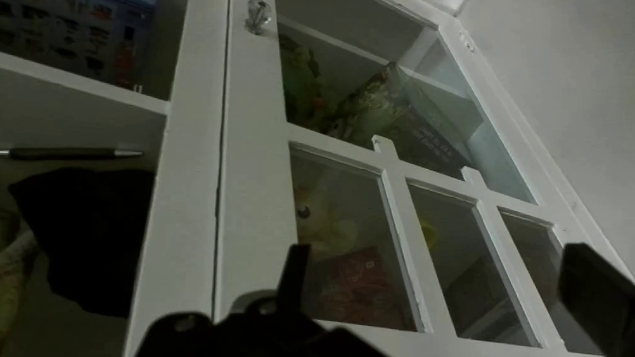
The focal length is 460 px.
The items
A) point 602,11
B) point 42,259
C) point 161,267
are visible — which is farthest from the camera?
point 602,11

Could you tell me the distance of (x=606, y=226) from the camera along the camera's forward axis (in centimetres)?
57.3

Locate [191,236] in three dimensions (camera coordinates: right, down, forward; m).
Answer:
(-0.083, 0.039, 0.314)

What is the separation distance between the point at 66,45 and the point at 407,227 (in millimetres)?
508

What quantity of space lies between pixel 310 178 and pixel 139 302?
23.4 centimetres

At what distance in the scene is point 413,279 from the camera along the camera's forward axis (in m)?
0.371

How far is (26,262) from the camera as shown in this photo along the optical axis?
463 millimetres

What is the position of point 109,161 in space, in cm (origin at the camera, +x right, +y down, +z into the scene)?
(-20.3, -1.6, 47.4)

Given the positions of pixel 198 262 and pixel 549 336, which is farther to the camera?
pixel 549 336

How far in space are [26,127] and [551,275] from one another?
22.16 inches

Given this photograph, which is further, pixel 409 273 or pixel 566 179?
pixel 566 179

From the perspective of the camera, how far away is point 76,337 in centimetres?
59.8

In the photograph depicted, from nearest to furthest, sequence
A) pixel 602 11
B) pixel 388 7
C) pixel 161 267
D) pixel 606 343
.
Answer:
pixel 606 343 < pixel 161 267 < pixel 602 11 < pixel 388 7

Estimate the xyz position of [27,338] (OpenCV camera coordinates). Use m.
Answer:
(-0.339, 0.189, 0.565)

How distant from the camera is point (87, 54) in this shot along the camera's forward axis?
642 mm

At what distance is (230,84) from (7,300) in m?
0.278

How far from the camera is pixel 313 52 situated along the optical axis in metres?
0.712

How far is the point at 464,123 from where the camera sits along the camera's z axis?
0.743 metres

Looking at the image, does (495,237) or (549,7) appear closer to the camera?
(495,237)

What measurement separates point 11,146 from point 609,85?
70.5cm

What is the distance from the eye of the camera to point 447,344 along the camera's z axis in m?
0.334

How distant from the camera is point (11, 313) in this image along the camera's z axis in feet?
1.411

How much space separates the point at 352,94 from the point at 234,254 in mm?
492
